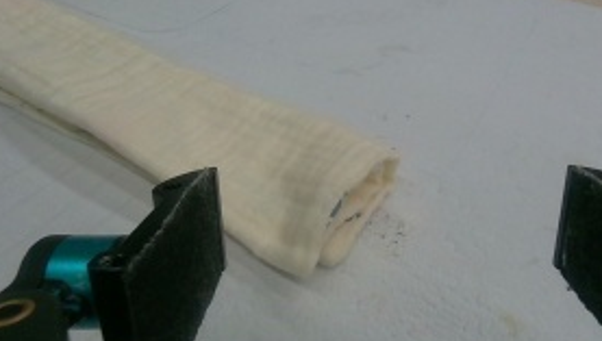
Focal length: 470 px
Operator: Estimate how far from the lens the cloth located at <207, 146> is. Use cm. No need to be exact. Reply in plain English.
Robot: It's 22cm away.
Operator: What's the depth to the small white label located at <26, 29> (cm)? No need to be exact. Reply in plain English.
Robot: I can't tell, because I don't see any small white label.
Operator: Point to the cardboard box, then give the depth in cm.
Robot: I can't spot any cardboard box.
